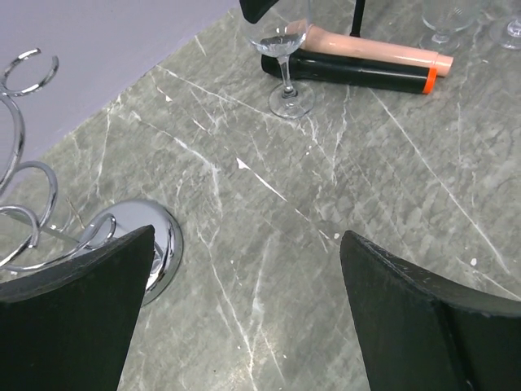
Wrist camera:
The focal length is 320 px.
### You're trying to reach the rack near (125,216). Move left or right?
left

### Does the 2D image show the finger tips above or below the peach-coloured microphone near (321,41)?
below

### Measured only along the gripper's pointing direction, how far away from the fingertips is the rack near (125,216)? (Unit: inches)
approx. 6.5 inches

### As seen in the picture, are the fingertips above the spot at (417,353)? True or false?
true

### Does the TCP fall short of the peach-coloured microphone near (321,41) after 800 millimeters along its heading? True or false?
false

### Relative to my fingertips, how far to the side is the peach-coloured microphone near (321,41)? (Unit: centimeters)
right by 9.1 centimeters

